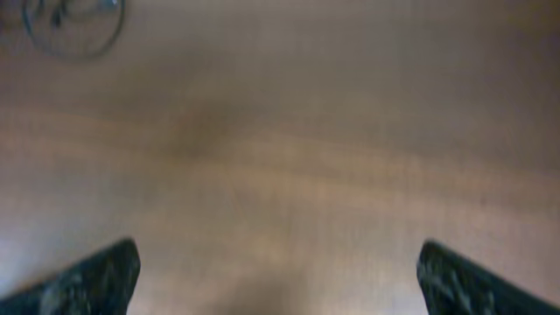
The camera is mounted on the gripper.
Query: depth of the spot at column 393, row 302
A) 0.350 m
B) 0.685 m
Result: A
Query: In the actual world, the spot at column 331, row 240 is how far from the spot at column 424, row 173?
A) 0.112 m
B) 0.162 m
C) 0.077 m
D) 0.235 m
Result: B
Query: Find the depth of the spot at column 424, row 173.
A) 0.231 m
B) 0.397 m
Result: B
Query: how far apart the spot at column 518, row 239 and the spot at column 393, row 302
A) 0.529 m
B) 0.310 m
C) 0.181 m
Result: C
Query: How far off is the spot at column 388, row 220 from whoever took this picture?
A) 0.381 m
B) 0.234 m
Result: A
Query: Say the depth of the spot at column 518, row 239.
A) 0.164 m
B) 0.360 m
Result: B
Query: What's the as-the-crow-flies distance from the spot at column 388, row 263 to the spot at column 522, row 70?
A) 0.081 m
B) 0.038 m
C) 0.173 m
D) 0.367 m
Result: D
